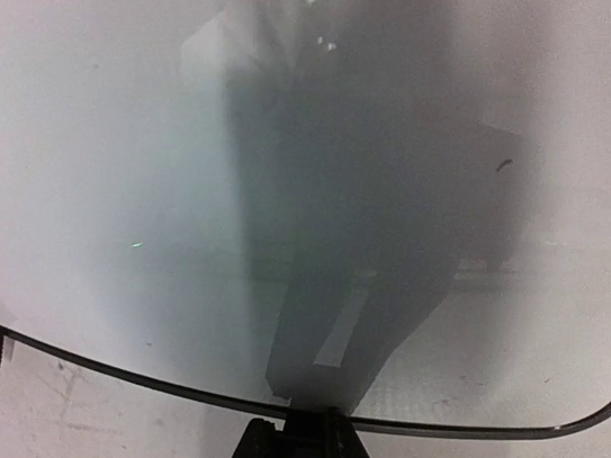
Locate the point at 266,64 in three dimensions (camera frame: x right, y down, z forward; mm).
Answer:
(-6, -23, 52)

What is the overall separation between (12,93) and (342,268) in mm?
78

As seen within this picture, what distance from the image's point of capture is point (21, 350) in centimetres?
14.7

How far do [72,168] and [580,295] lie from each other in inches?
4.25

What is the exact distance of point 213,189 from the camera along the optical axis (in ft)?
0.221

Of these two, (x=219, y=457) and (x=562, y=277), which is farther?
(x=219, y=457)

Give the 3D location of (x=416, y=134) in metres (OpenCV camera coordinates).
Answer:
(0.016, -0.014, 0.053)

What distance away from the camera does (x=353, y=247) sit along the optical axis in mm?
68

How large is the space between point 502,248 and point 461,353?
0.031 metres

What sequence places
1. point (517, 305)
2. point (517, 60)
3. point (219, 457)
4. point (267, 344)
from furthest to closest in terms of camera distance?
point (219, 457), point (267, 344), point (517, 305), point (517, 60)

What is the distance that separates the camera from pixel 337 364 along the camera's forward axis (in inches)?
3.57

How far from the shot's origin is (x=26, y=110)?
0.212 feet

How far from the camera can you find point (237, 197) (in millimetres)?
67

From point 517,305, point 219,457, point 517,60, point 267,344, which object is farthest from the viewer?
point 219,457

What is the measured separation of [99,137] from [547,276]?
0.089 m

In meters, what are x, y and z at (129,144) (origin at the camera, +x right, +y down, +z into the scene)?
(-0.032, -0.016, 0.065)

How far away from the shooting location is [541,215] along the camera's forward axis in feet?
0.184

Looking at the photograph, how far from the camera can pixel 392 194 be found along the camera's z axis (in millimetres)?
60

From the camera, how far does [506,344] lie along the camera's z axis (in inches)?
2.98

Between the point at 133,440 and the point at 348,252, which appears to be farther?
the point at 133,440

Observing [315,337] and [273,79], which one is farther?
[315,337]

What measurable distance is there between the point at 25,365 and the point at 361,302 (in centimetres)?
16.7

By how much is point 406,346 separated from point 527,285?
3.0 centimetres
